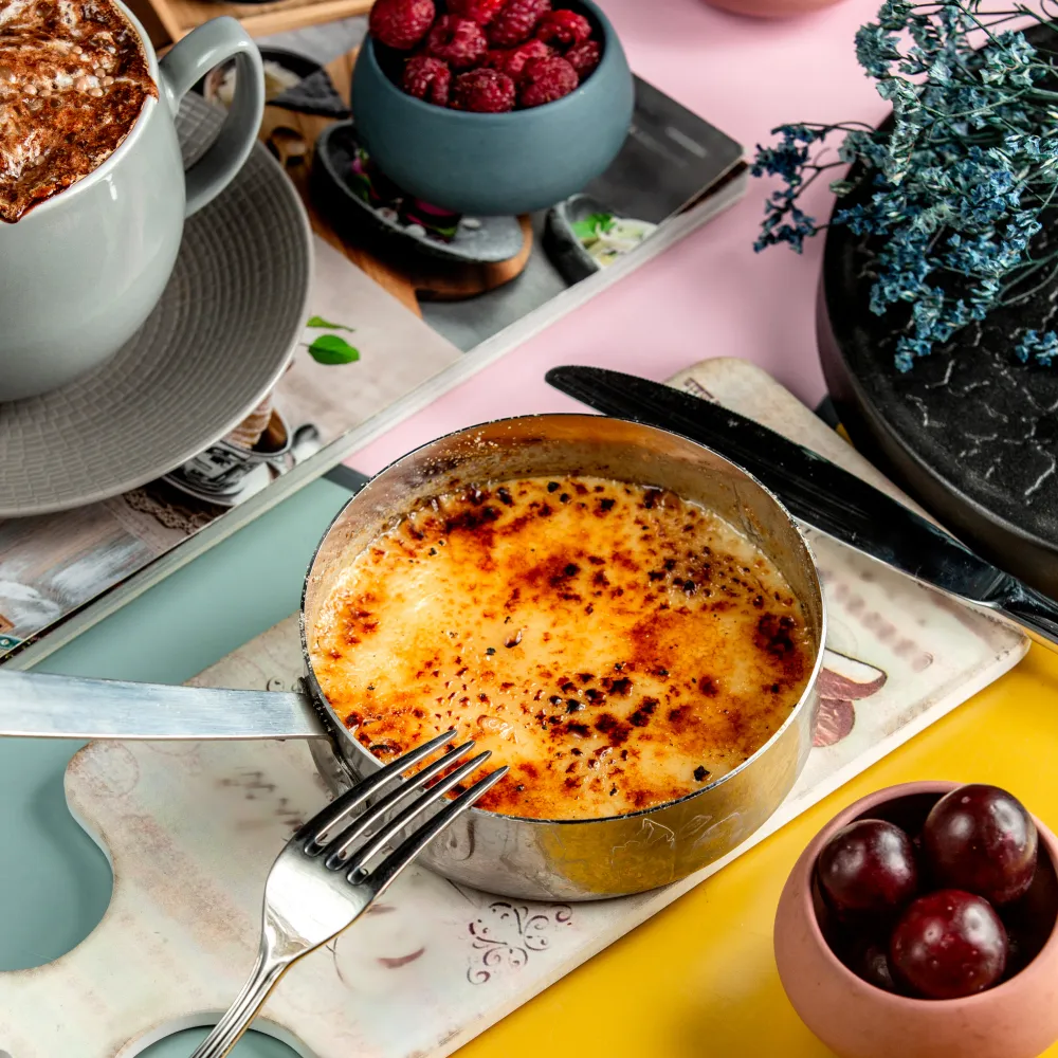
- Please compute the straight-line distance between the cup handle at (241,110) and the crème brûlée dessert at (567,642). Measure in cm. Answer in JSON.
- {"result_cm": 17.9}
- Does the crème brûlée dessert at (567,642) lie beyond 30 cm of the camera? Answer in JSON.
- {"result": true}
- camera to the stainless steel pan rim at (532,823) distance pls
Measure in cm. Answer in JSON.
- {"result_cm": 46.8}
